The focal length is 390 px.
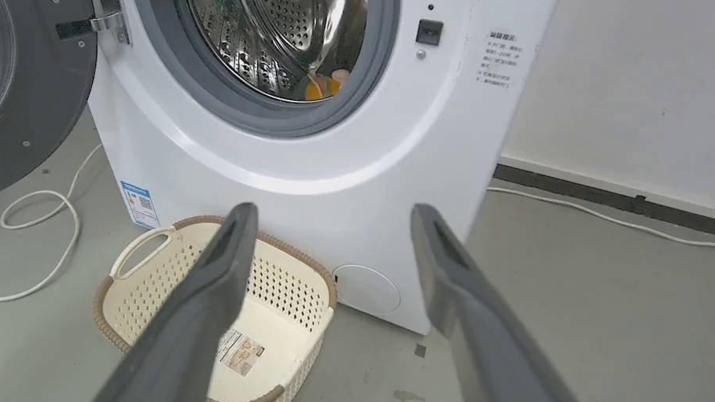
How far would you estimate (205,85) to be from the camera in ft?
1.68

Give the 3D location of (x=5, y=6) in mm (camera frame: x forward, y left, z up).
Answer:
(377, 390, 217)

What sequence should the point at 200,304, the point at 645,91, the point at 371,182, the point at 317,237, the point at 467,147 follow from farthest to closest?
1. the point at 645,91
2. the point at 317,237
3. the point at 371,182
4. the point at 467,147
5. the point at 200,304

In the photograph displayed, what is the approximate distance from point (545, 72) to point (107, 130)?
863mm

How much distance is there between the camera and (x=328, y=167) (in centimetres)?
50.8

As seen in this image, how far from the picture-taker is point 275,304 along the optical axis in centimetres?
65.2

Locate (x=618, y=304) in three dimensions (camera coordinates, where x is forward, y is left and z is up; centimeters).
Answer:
(75.6, -48.8, -19.3)

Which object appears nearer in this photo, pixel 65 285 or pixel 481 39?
pixel 481 39

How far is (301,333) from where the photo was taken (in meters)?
0.63

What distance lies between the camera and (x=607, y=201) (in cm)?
95.8

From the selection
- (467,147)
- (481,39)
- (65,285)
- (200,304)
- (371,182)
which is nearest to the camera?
(200,304)

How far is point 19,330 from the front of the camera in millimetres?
582

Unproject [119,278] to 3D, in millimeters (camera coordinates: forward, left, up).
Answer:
(514, 336, -109)

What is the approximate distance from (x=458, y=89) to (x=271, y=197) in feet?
0.99

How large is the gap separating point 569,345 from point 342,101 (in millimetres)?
570

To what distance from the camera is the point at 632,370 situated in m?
0.65

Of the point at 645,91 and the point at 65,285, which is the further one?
the point at 645,91

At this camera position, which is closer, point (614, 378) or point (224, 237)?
point (224, 237)

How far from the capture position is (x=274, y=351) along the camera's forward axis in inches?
23.98

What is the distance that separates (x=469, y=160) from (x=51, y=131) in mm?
536

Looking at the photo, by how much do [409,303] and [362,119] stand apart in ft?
0.97

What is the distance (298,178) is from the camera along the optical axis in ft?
1.76

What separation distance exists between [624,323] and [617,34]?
0.54 metres
